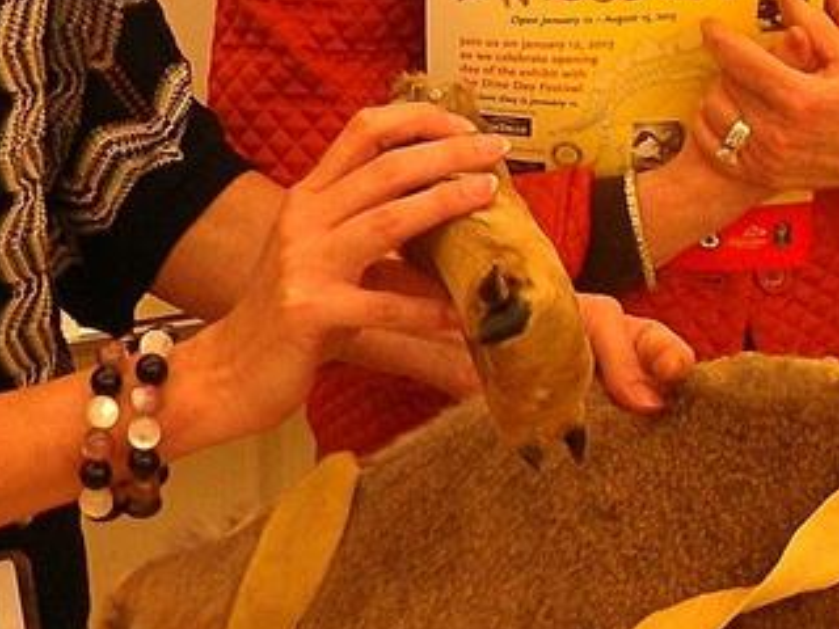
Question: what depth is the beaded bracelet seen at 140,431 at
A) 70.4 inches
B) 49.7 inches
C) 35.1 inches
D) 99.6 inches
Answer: B

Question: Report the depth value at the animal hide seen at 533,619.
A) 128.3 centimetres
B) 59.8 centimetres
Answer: A

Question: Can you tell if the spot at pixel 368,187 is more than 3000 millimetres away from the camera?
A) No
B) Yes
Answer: A

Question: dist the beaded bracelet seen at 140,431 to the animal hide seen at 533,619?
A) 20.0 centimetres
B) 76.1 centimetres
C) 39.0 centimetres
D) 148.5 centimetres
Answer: A

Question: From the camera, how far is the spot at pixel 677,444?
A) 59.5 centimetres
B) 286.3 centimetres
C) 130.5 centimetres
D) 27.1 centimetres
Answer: C

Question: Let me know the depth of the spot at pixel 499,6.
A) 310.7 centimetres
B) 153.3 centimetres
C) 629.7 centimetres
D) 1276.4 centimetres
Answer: B

